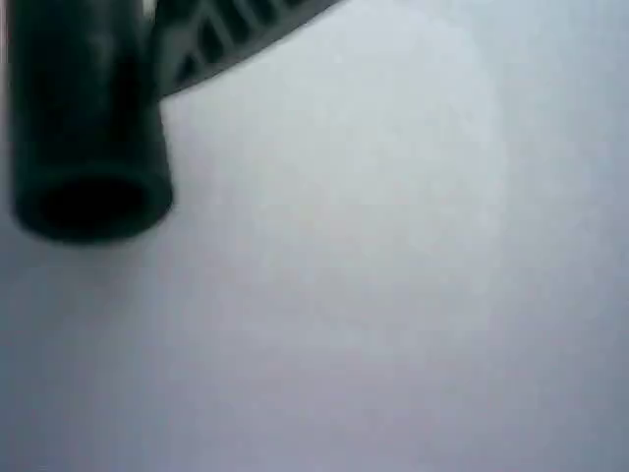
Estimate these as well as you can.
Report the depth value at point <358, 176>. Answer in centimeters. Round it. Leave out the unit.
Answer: 4
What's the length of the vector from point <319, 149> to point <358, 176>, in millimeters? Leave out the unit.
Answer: 4
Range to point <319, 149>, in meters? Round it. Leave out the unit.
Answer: 0.04
